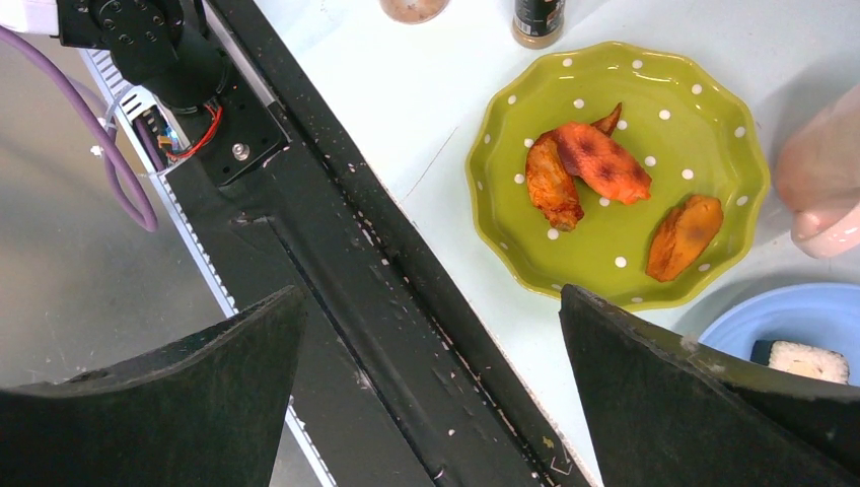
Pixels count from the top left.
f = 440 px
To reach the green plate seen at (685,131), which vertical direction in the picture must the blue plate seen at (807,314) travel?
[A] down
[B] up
[B] up
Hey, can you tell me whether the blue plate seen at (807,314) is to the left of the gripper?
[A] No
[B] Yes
[A] No
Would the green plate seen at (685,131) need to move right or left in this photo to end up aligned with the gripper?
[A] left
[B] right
[A] left
